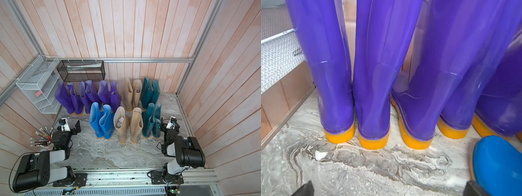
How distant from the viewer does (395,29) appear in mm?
170

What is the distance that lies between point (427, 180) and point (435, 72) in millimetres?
151

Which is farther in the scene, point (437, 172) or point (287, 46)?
point (437, 172)

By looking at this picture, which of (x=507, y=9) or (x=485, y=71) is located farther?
(x=485, y=71)

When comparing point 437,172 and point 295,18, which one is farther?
point 437,172

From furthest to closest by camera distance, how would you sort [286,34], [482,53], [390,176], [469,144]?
[469,144] > [390,176] > [482,53] > [286,34]

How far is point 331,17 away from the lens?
0.558 feet

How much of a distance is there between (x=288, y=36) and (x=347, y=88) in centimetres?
10.1

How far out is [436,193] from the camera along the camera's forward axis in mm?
218

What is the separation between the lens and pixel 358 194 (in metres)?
0.21

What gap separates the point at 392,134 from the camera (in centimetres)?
30.2

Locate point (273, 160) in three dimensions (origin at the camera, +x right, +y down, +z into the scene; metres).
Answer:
(-0.186, 0.092, 0.240)

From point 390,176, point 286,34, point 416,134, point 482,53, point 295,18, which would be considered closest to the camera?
point 295,18

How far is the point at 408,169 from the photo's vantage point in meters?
0.24

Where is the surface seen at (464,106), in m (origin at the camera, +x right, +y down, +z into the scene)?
(0.123, 0.015, 0.265)

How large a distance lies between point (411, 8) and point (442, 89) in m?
0.10

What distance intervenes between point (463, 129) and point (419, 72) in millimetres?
131

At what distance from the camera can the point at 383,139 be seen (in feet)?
0.85

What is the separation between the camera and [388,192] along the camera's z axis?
0.21 metres

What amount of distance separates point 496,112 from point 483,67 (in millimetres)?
114

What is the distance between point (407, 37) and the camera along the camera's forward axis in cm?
17.4

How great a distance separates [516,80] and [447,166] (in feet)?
0.56

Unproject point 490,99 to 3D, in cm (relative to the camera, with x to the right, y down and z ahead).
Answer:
(19.0, 0.4, 30.2)
